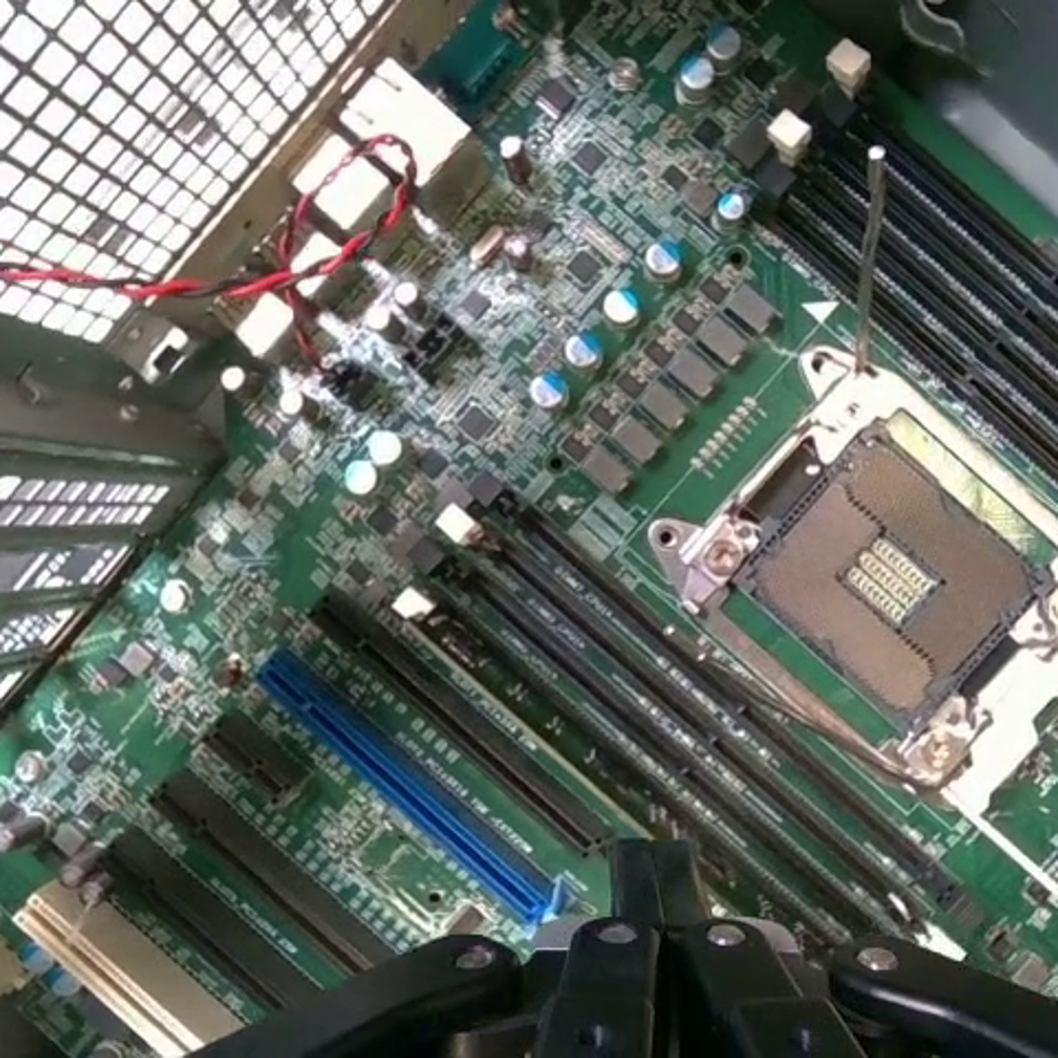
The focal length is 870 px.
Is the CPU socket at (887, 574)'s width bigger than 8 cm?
No
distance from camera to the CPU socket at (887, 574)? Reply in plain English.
The CPU socket at (887, 574) appears at a camera distance of 21.2 cm.
